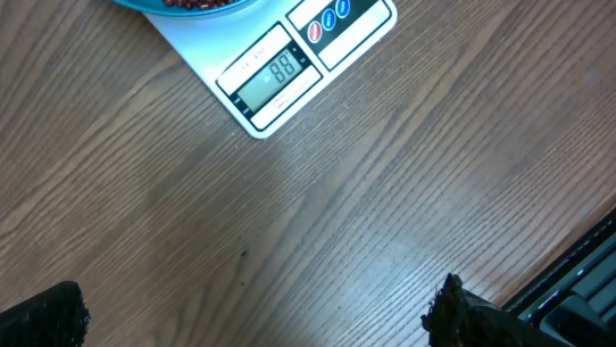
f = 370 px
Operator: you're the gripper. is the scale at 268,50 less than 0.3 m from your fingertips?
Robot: Yep.
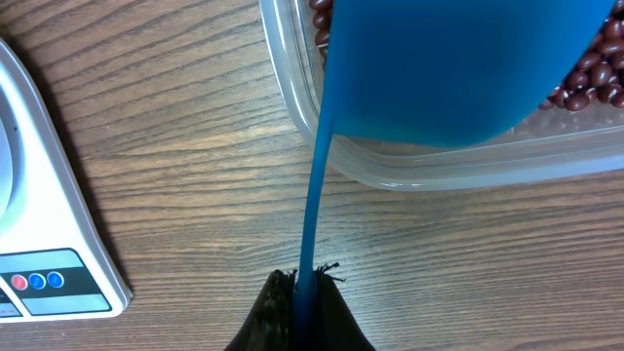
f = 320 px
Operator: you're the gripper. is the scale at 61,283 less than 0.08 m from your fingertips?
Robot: Nope.
